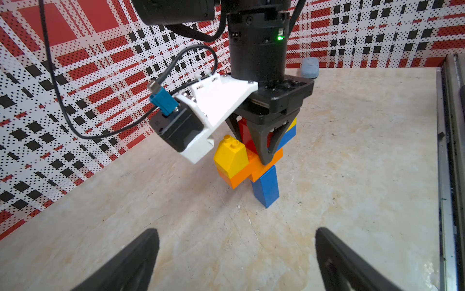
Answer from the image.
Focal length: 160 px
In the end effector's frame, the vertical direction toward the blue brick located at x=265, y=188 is down.
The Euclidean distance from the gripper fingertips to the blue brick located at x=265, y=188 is 0.167 m.
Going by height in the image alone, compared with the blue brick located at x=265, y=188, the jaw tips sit lower.
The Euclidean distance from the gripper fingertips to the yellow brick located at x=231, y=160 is 0.094 m.
